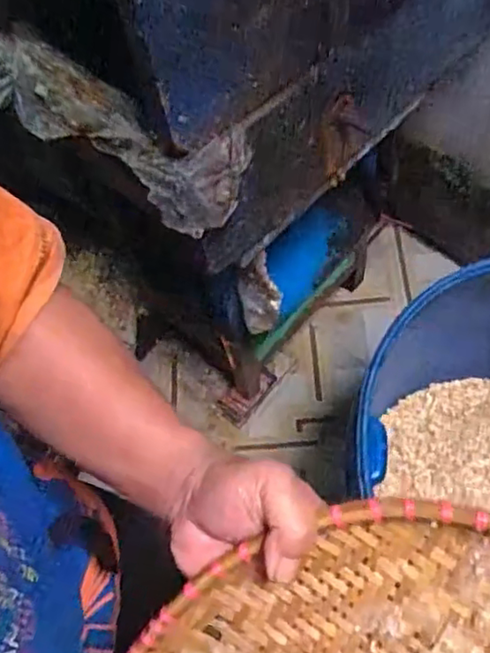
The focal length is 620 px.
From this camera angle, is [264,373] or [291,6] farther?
[264,373]

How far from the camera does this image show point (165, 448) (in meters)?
0.375

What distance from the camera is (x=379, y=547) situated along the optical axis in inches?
13.46

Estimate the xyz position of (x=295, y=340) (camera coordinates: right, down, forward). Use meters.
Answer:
(0.118, 0.031, 1.454)

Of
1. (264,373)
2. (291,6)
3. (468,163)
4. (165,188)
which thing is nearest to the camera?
(291,6)

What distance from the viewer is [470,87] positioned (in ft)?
3.544

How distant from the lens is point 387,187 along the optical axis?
1.376 metres

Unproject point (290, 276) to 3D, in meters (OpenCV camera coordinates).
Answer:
(0.082, -0.091, 1.120)

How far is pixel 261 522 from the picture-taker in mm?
334

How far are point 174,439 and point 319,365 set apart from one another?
1.086 metres

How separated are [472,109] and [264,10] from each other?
0.724m

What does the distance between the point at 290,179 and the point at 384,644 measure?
1.747 feet

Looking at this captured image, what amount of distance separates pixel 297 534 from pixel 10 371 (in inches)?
7.88

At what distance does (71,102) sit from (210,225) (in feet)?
0.698

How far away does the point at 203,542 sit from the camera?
1.162 ft

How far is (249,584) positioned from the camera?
357 mm

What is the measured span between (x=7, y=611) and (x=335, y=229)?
0.867 metres

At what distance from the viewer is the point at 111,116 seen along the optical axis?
0.629m

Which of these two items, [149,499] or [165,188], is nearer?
[149,499]

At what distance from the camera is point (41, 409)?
38.3 centimetres

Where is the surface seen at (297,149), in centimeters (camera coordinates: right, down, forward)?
(6.1, -20.6, 71.3)

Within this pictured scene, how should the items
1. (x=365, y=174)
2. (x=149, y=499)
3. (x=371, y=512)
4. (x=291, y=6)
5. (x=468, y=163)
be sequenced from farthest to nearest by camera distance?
(x=468, y=163), (x=365, y=174), (x=291, y=6), (x=149, y=499), (x=371, y=512)

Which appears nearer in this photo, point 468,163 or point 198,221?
point 198,221
